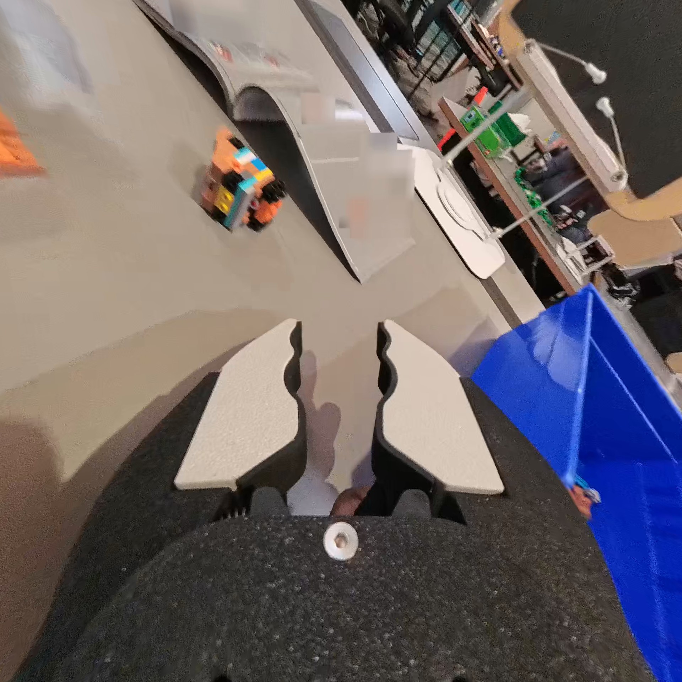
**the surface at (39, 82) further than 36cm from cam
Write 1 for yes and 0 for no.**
0

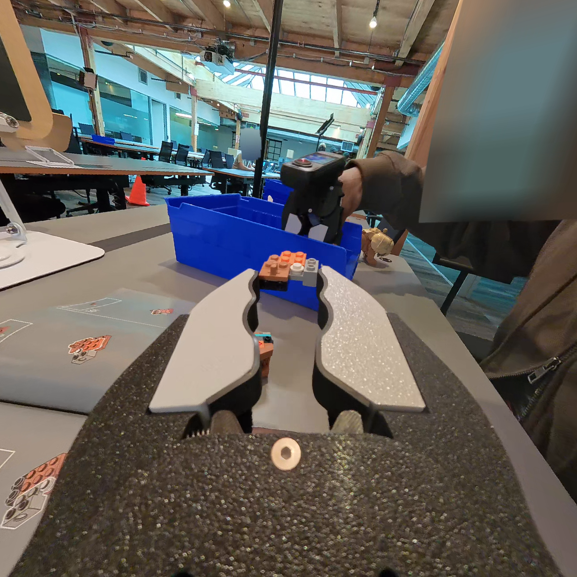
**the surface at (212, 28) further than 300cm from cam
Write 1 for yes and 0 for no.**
1

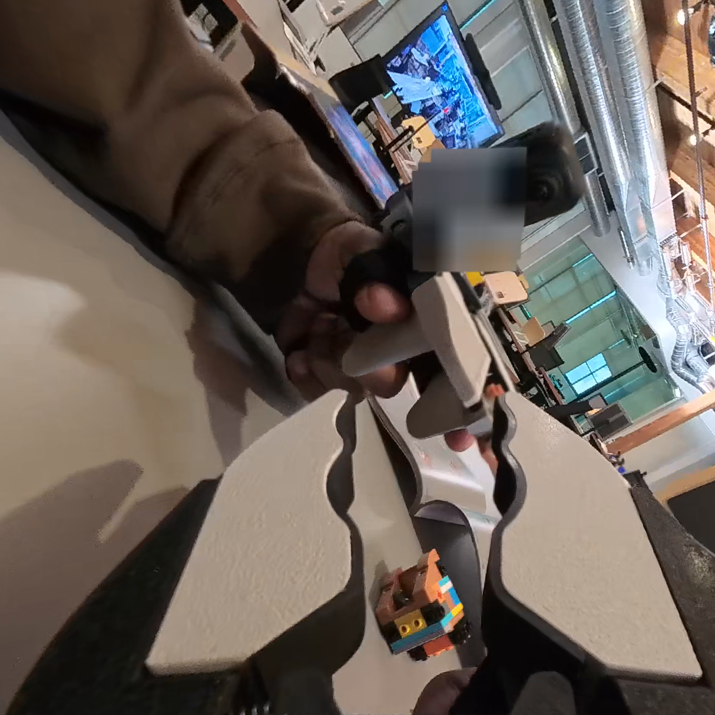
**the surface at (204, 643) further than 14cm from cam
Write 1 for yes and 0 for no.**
0

